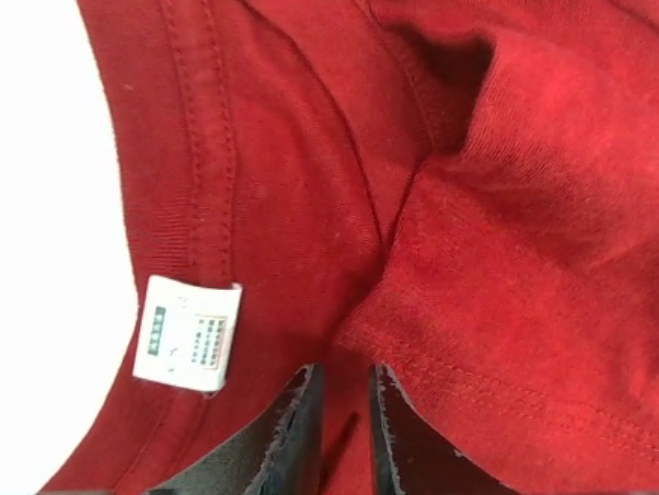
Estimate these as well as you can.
[request] Find the distance between the white label near (186,334) and the camera. Answer in a sentence.
[reply] The distance between the lens and the white label near (186,334) is 14.5 centimetres.
[request] How far away does the spot at (542,355) sit from the point where this was shot? Answer in a sentence.
[reply] The camera is separated from the spot at (542,355) by 16.0 centimetres.
[request] What's the depth to the spot at (410,70)? Answer in a sentence.
[reply] The camera is separated from the spot at (410,70) by 14.3 centimetres.
[request] What is the depth value of the spot at (234,489)? Answer in a sentence.
[reply] Seen from the camera, the spot at (234,489) lies at a depth of 7.6 centimetres.
[request] Guess how far the spot at (202,205) is from the lens. Answer in a sentence.
[reply] The distance from the camera to the spot at (202,205) is 14.0 centimetres.
[request] the spot at (622,160) vs the spot at (409,175), which is further away
Answer in a sentence.
[reply] Given the spot at (622,160) and the spot at (409,175), the farther one from the lens is the spot at (409,175).
[request] Guess how far the spot at (578,228) is from the lens. Answer in a sentence.
[reply] The distance between the lens and the spot at (578,228) is 13.8 centimetres.
